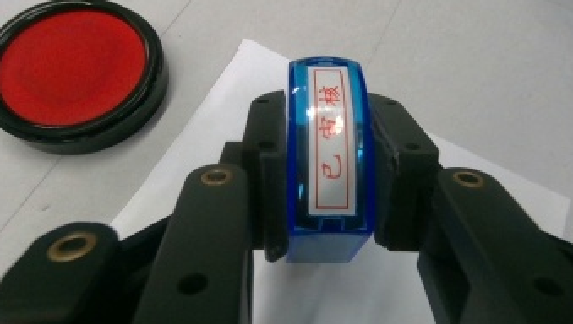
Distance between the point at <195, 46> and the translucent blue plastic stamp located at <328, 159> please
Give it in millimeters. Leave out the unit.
104
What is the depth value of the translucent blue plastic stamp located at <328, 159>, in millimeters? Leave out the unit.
94
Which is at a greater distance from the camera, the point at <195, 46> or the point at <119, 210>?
point at <195, 46>
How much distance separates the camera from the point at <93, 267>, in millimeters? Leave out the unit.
57
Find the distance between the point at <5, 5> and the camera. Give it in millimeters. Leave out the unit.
171
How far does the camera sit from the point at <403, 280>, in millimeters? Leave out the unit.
131
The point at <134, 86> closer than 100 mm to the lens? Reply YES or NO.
NO.
